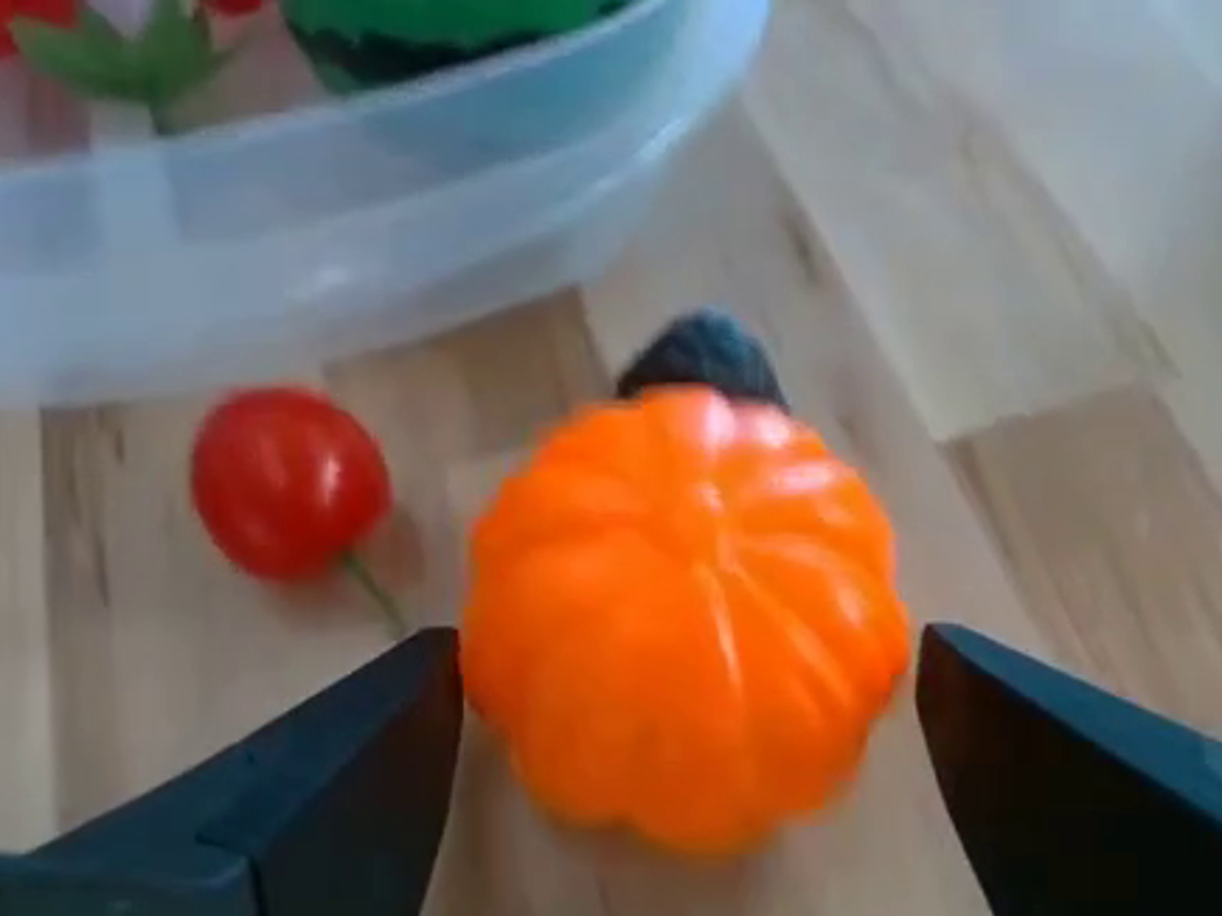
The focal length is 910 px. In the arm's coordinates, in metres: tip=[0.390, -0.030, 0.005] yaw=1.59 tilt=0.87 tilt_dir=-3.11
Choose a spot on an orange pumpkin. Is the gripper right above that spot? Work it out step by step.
Orange pumpkin: pixel (684, 619)
Spot straight below the gripper: (702, 661)
Offset right in the image ≈ -0.004 m
Offset up in the image ≈ -0.003 m
Image right, in the arm's axes = (cos(yaw), sin(yaw)) = (cos(1.59), sin(1.59)) = (-0.019, 1.000)
Image up, in the arm's axes = (-sin(yaw), cos(yaw)) = (-1.000, -0.019)
Move = offset right × image right + offset up × image up = -0.004 × (-0.019, 1.000) + (-0.003) × (-1.000, -0.019) = (0.003, -0.004) m
New position = tip + move = (0.390, -0.030) + (0.003, -0.004) = (0.393, -0.034) m
Length of the move = √(0.003² + (-0.004)²) = 0.005 m
Lined up (within 0.02 m)? 0.005 < 0.02, so yes
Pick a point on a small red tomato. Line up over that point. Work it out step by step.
Small red tomato: pixel (293, 479)
Spot straight below the gripper: (702, 661)
Offset right in the image ≈ -0.053 m
Offset up in the image ≈ 0.023 m
Image right, in the arm's axes = (cos(yaw), sin(yaw)) = (cos(1.59), sin(1.59)) = (-0.019, 1.000)
Image up, in the arm's axes = (-sin(yaw), cos(yaw)) = (-1.000, -0.019)
Move = offset right × image right + offset up × image up = -0.053 × (-0.019, 1.000) + 0.023 × (-1.000, -0.019) = (-0.022, -0.053) m
New position = tip + move = (0.390, -0.030) + (-0.022, -0.053) = (0.368, -0.083) m
Length of the move = √((-0.022)² + (-0.053)²) = 0.057 m
Lined up before the move (within 0.02 m)? 0.057 ≥ 0.02, so no
